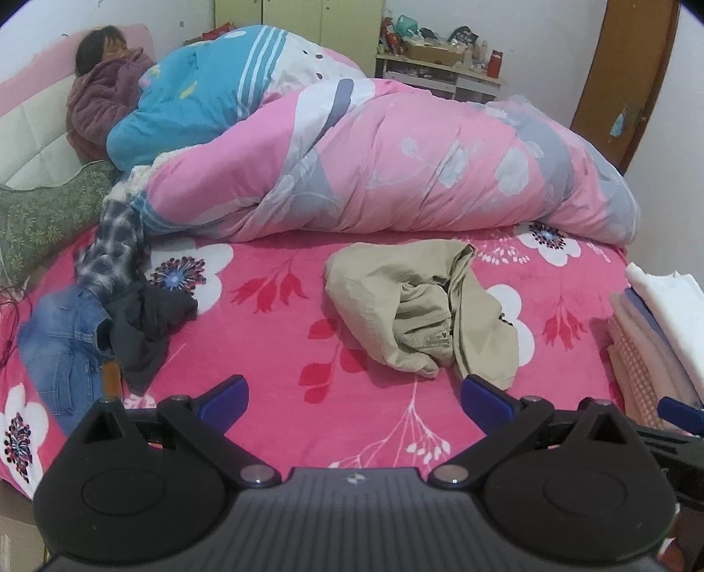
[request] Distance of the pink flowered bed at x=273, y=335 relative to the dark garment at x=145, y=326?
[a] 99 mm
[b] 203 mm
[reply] [b]
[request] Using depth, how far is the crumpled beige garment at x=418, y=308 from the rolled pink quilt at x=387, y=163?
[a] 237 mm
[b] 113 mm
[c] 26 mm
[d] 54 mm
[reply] [a]
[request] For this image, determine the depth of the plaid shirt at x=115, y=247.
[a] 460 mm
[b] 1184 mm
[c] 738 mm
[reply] [a]
